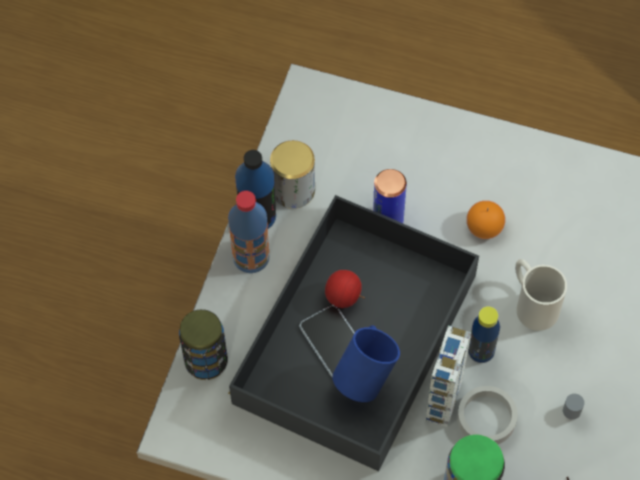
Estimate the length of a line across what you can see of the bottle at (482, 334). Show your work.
Actual span ≈ 4.0 cm
Edge pixels: (471, 332), (497, 337)
Span in the image = √((497 - 471)² + (337 - 332)²) = 26 px
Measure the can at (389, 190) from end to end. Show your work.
Actual span ≈ 8.1 cm
Edge pixels: (387, 216), (391, 169)
Span in the image = √((391 - 387)² + (216 - 169)²) = 47 px
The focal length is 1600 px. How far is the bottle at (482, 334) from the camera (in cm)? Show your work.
Depth = focal length · actual span / span in the image = 1600 · 4.0 / 26 = 246.2 cm
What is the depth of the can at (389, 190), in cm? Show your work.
Depth = focal length · actual span / span in the image = 1600 · 8.1 / 47 = 275.7 cm
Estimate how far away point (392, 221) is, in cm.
263.2
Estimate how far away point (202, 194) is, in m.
3.478
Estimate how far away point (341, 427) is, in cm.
254.2
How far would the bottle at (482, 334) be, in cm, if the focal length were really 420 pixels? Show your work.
Depth = focal length · actual span / span in the image = 420 · 4.0 / 26 = 64.6 cm
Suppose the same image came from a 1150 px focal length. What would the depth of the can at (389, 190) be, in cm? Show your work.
Depth = focal length · actual span / span in the image = 1150 · 8.1 / 47 = 198.2 cm
